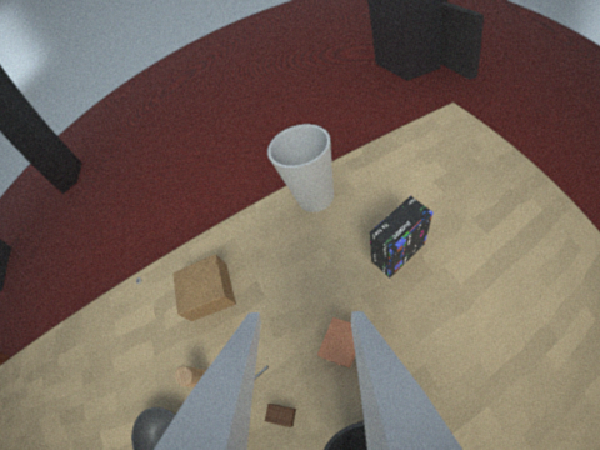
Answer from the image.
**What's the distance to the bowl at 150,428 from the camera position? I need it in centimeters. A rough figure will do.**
Looks like 25 cm.

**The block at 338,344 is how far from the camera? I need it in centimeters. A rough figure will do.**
Maybe 26 cm.

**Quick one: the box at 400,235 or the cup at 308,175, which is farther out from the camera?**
That's the cup.

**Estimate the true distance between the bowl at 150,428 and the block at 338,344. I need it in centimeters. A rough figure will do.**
Just about 26 cm.

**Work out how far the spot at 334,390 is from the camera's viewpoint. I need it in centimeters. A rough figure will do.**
25 cm, roughly.

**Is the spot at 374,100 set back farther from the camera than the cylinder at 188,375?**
Yes

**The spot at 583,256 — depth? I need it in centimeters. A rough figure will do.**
Its depth is about 24 cm.

